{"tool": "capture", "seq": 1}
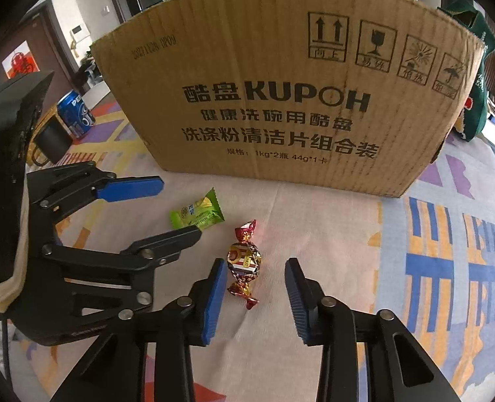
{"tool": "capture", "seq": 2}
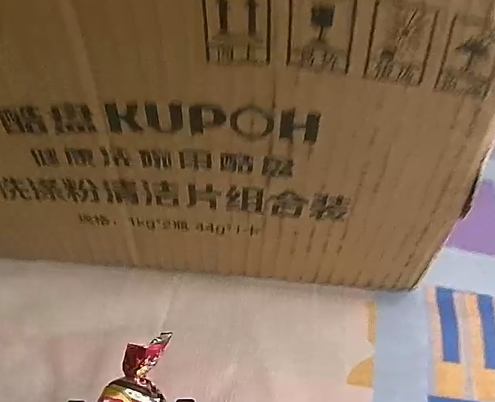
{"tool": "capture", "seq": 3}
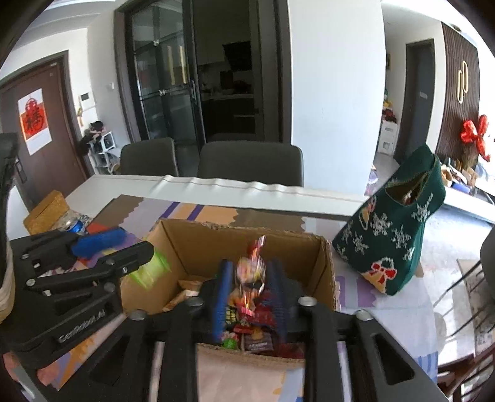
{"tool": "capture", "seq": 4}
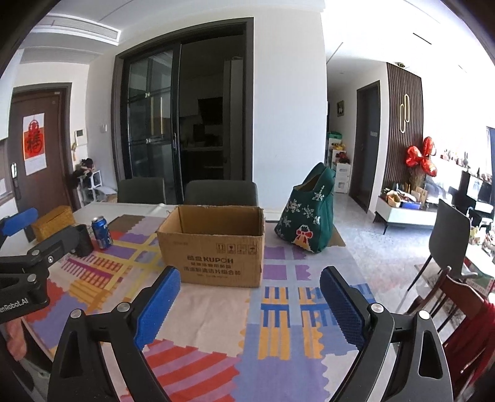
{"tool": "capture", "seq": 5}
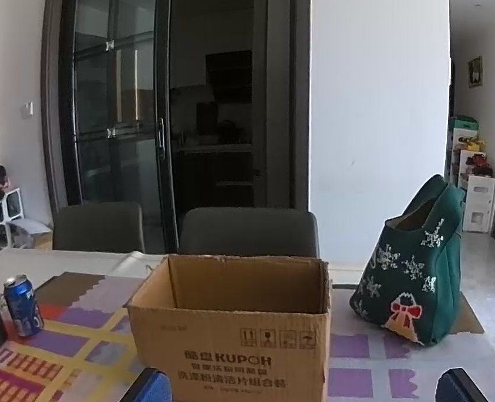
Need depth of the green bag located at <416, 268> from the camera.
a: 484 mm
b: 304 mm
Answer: a
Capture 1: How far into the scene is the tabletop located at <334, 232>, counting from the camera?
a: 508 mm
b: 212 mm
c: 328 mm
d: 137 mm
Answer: d
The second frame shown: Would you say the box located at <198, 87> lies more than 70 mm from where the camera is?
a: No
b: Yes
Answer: b
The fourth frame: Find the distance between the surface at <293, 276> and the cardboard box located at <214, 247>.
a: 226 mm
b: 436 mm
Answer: a
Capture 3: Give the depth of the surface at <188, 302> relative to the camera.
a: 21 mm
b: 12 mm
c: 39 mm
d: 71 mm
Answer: d
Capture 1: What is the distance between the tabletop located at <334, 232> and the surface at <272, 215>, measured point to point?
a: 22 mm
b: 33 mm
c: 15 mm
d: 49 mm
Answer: d
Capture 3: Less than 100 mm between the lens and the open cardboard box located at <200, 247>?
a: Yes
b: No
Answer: b
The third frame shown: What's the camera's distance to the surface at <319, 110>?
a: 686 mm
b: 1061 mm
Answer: b
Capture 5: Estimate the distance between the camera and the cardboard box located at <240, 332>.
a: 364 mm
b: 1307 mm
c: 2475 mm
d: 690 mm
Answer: a
